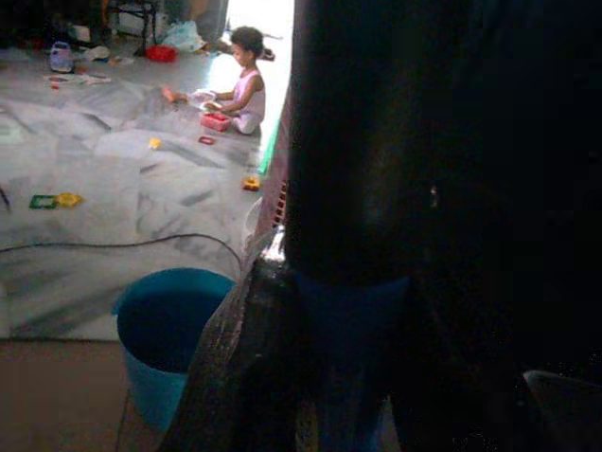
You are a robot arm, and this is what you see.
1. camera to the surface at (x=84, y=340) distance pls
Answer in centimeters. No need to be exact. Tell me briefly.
Estimated at 90 cm.
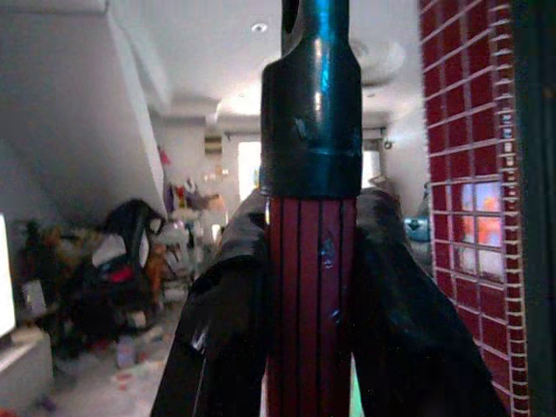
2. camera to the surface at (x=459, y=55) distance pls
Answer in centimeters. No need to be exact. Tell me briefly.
Estimated at 57 cm.
